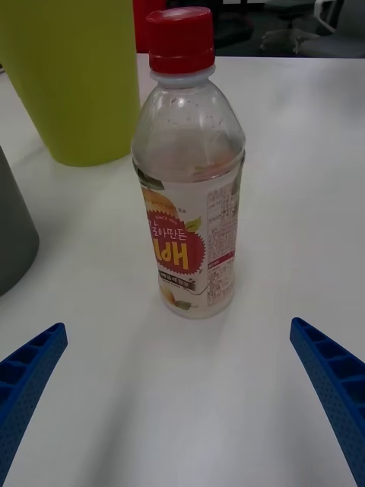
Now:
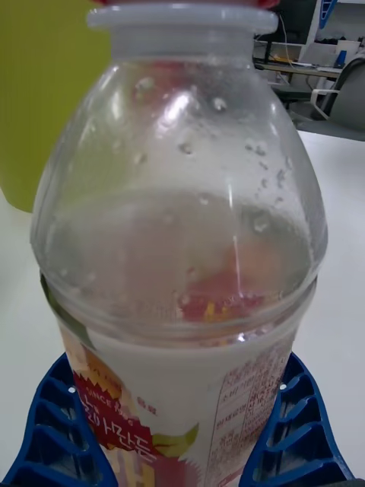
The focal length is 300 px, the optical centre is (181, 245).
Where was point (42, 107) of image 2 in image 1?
[75, 80]
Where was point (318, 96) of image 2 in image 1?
[324, 4]
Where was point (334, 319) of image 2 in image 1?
[305, 205]
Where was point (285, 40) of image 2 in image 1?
out of view
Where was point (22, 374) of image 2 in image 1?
[105, 257]
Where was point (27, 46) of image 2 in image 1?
[60, 36]
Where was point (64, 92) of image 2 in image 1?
[89, 65]
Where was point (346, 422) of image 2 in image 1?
[305, 258]
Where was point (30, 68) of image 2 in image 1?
[64, 51]
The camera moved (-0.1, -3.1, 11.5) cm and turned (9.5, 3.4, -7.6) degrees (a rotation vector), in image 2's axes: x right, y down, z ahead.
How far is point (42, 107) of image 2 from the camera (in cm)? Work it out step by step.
Match in image 1: (75, 80)
Lens distortion: small
Corrected for the turn = (75, 80) rotated by (-9.5, -3.4, 7.6) degrees = (82, 125)
Parallax in x = 82 - 42 = 40 px
Pixels from centre = 82 - 181 = -99 px
Depth = (focal length * move right - pixels from centre * move ahead) / parallax = (300 * (-0.1) - (-99) * 11.5) / 40 = (-30 - (-1138.5)) / 40 = 1108.5 / 40 = 27.7 cm
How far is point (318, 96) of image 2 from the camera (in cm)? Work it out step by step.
Match in image 1: (324, 4)
Lens distortion: small
Corrected for the turn = (324, 4) rotated by (-9.5, -3.4, 7.6) degrees = (313, 98)
Parallax in x = 313 - 318 = -5 px, too small to triangulate
Depth by eye ≈ 267.8 cm
